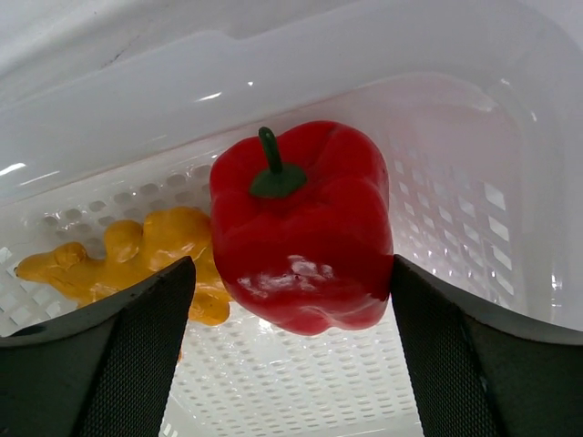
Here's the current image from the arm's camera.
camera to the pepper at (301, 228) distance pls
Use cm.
It's 12 centimeters away.
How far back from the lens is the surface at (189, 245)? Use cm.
Around 17 centimeters.
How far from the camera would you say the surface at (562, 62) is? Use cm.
Estimated at 15 centimeters.
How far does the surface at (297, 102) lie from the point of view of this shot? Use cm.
Its depth is about 16 centimeters.
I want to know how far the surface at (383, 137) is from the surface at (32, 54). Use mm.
It's about 160 millimeters.
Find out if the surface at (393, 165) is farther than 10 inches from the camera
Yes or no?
no
